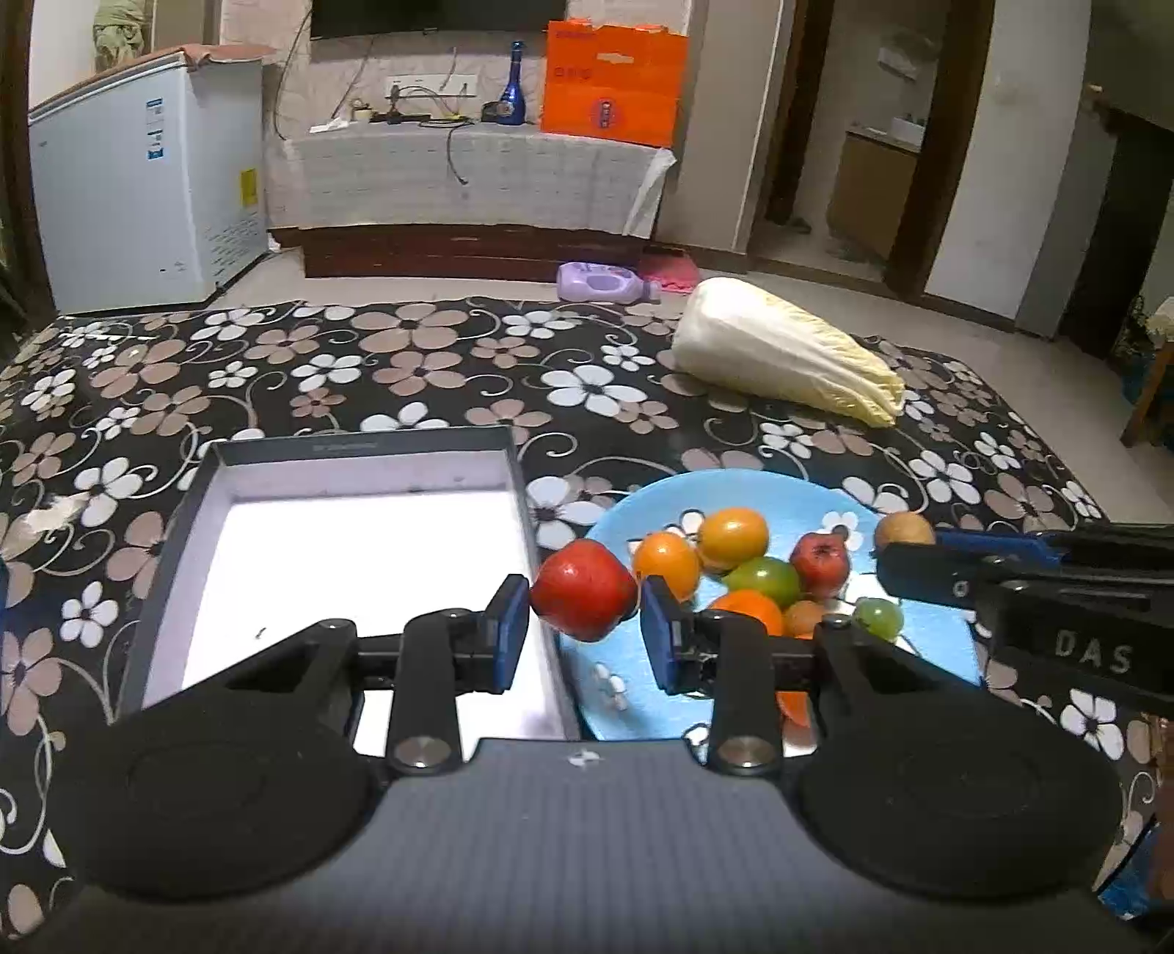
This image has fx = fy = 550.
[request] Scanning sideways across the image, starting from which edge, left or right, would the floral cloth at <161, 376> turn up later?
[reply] Right.
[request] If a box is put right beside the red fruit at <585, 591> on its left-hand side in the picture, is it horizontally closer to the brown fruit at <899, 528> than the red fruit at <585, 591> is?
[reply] No.
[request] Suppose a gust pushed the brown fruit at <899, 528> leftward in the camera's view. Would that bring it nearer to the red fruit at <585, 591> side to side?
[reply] Yes.
